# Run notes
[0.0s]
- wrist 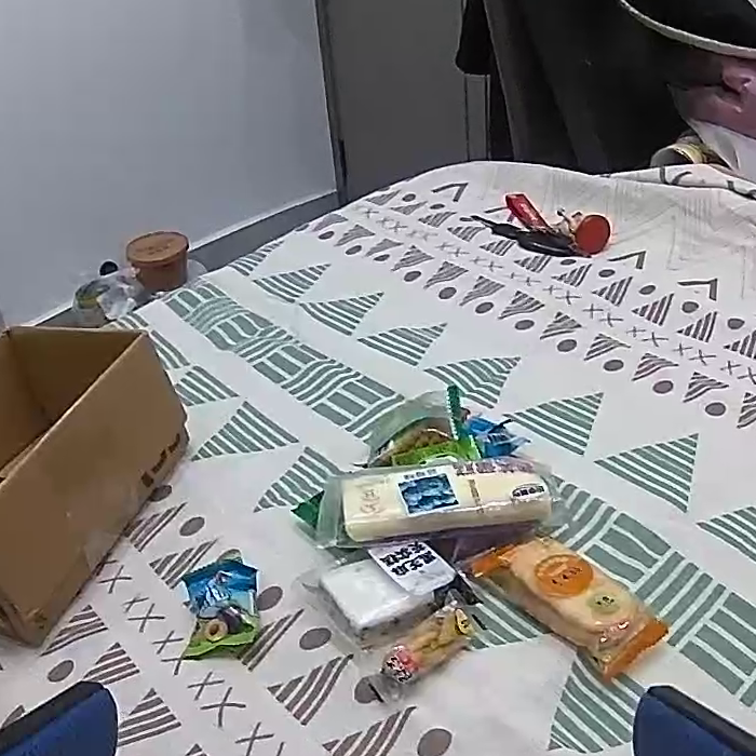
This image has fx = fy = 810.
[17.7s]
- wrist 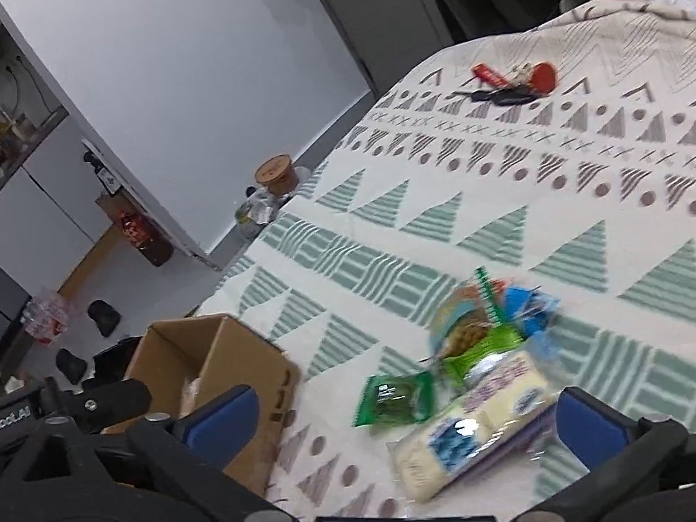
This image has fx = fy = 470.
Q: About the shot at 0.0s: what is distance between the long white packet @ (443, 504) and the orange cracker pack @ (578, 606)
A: 9.1 cm
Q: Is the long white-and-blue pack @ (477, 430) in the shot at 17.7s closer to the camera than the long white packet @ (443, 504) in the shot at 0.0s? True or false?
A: True
